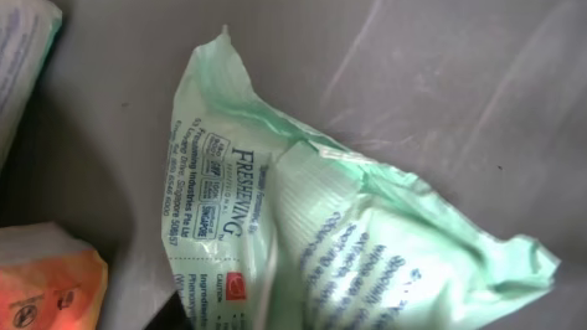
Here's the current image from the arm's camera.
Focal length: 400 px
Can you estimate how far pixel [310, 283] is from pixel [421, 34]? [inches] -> 2.6 inches
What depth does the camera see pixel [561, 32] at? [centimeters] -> 9.7 centimeters
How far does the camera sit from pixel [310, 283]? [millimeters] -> 76 millimeters
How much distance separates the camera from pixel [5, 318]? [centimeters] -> 7.3 centimeters
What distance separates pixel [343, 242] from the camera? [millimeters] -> 76 millimeters
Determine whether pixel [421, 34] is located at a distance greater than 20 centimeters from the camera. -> nope
